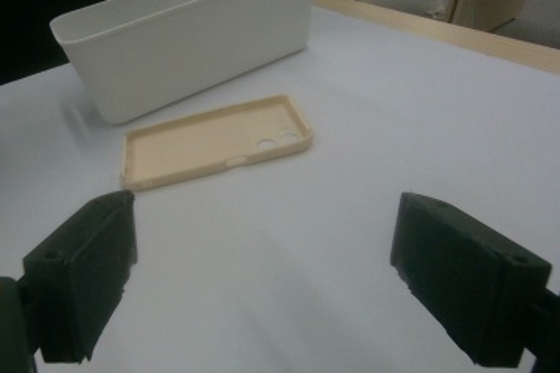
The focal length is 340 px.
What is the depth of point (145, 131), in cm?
33.4
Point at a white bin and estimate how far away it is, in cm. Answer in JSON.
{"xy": [151, 50], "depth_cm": 32.0}
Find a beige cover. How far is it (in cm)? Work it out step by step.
Pixel: (246, 134)
Endpoints: (121, 164), (304, 119)
Size in the image = sqrt((304 - 121)^2 + (164 - 119)^2) = 188 px
Actual size: about 16.9 cm
Depth = focal length * actual size / size in the image = 340 * 16.9 / 188 = 30.6 cm
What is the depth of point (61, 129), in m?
0.369
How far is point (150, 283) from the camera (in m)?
0.219
